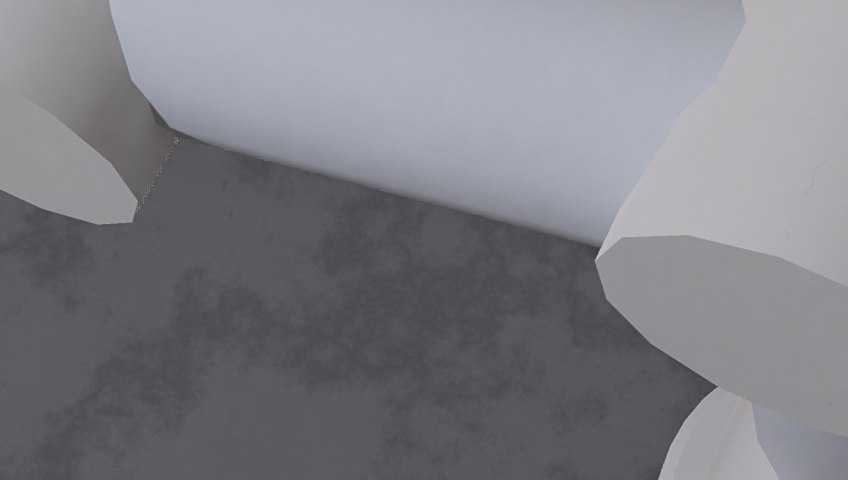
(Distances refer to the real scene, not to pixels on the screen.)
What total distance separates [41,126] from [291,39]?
0.064 metres

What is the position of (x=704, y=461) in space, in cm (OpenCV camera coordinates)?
(9.0, 7.1, 68.1)

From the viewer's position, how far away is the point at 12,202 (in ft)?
2.468

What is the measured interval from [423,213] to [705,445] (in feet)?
0.444

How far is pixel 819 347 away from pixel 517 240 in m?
0.330

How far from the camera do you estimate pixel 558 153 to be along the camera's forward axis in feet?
1.437

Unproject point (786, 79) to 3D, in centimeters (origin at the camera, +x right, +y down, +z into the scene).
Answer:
(7.0, -3.1, 40.8)

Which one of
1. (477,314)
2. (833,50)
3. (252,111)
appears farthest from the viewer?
(477,314)

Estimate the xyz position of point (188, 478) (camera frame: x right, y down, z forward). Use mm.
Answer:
(-79, 80, 716)

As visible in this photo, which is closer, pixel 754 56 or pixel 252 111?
pixel 754 56

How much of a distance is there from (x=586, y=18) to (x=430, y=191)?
0.055 meters

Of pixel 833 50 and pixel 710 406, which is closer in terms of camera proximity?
pixel 833 50

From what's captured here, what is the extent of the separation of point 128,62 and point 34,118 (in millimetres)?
24

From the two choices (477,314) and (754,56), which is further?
(477,314)

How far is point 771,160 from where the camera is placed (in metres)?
0.400

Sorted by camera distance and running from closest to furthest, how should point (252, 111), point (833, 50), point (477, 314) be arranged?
point (833, 50) → point (252, 111) → point (477, 314)

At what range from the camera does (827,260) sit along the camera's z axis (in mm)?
389

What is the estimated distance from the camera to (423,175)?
0.461 m

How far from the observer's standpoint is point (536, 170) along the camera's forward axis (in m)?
0.442

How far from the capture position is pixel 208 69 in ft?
1.542

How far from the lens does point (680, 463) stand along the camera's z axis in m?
0.681

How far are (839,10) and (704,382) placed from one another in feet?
1.080

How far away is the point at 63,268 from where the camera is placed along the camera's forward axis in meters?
0.743
